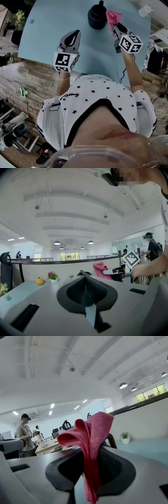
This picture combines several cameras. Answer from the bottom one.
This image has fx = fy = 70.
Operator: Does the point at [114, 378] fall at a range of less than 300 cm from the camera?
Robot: no
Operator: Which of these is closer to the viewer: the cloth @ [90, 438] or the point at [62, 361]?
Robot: the cloth @ [90, 438]
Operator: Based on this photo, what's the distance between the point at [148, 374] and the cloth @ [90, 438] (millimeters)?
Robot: 6375 mm
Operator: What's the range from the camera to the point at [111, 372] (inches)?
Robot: 133.8 in
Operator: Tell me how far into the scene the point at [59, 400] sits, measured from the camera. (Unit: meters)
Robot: 2.741 m
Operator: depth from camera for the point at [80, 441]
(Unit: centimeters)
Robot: 9.5 cm
